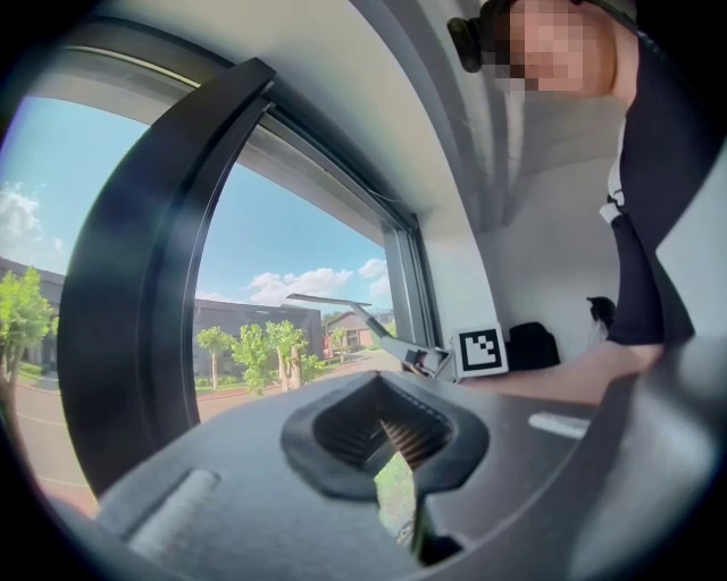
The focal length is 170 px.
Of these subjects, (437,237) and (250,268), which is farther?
(437,237)

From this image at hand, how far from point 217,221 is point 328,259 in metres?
0.326

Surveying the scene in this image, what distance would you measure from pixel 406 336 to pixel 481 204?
3.504ft

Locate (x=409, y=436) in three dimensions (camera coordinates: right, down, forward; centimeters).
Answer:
(2.2, 7.9, 7.4)

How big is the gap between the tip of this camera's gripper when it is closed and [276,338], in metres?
0.347

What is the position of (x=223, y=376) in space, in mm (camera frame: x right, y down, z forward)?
(-286, 172, 257)

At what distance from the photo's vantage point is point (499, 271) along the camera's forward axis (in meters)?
1.181

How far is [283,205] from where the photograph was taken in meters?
0.413

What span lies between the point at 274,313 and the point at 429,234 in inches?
29.74

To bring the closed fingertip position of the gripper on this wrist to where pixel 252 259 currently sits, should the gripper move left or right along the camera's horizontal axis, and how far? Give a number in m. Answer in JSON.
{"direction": "left", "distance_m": 0.268}

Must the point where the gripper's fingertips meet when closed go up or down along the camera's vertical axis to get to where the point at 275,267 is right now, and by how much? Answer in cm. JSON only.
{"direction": "up", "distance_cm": 10.7}

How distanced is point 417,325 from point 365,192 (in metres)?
0.573

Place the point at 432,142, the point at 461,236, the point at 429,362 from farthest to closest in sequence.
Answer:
the point at 461,236, the point at 432,142, the point at 429,362

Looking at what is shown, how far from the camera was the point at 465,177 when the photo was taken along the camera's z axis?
818 millimetres

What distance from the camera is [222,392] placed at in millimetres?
246

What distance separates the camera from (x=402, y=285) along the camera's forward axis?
2.589 ft

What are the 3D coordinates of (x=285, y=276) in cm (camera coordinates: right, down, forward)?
(-20.9, -3.3, 40.9)

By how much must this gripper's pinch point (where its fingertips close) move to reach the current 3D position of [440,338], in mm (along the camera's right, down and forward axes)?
(310, 168, 608)

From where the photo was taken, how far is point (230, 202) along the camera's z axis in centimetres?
29.5

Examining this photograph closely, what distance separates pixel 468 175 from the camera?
79.9 centimetres

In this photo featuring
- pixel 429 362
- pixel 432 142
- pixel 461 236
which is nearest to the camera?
pixel 429 362

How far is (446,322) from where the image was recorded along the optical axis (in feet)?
2.338

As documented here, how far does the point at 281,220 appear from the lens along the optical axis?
40.6cm

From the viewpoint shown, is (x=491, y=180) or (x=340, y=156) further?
(x=491, y=180)

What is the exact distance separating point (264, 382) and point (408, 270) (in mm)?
691

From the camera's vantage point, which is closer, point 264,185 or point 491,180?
point 264,185

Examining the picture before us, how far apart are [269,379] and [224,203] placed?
1.319ft
